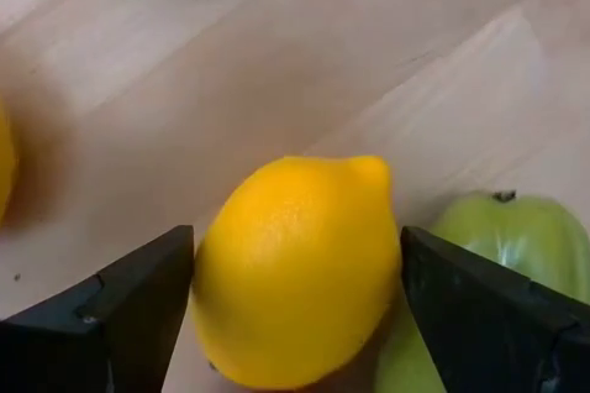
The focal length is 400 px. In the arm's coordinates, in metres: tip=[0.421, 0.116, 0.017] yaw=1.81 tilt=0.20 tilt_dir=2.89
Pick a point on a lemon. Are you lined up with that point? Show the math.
Lemon: at (296, 267)
Where the gripper would land: (284, 244)
Offset right in the picture ≈ -0.001 m
Offset up in the picture ≈ 0.001 m
Picture right, in the arm's axes = (cos(yaw), sin(yaw)) = (cos(1.81), sin(1.81)) = (-0.237, 0.972)
Picture up, in the arm's axes = (-sin(yaw), cos(yaw)) = (-0.972, -0.237)
Move = offset right * picture right + offset up * picture up = -0.001 * (-0.237, 0.972) + 0.001 * (-0.972, -0.237) = (-0.001, -0.001) m
Target = tip + move = (0.421, 0.116) + (-0.001, -0.001) = (0.420, 0.115) m
Distance to move = sqrt((-0.001)^2 + (-0.001)^2) = 0.001 m
Lined up (within 0.02 m)? 0.001 < 0.02, so yes
